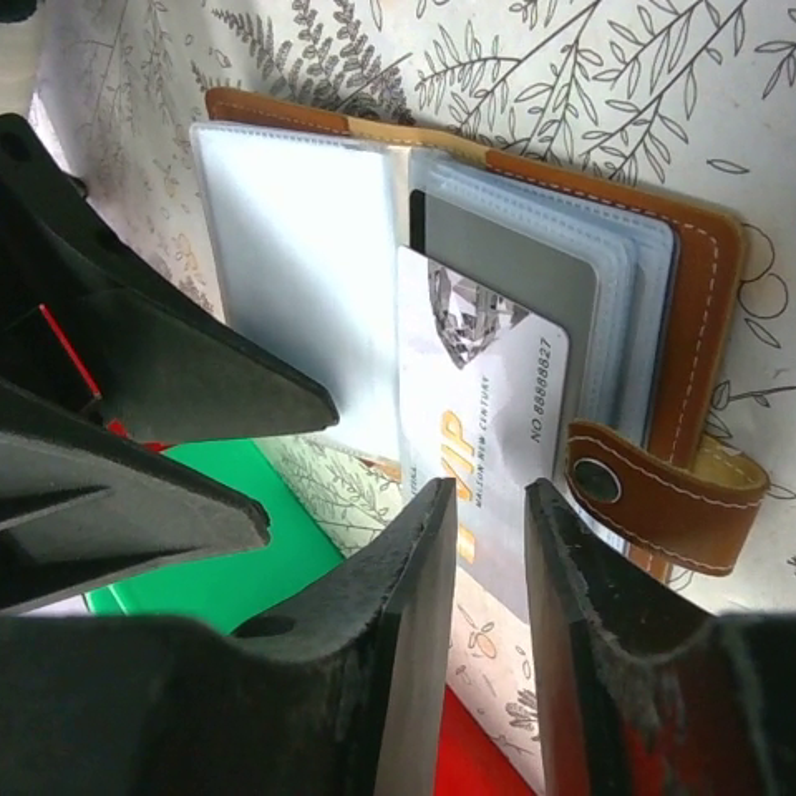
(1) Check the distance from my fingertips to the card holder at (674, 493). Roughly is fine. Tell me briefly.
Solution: Around 4 centimeters to the card holder at (674, 493).
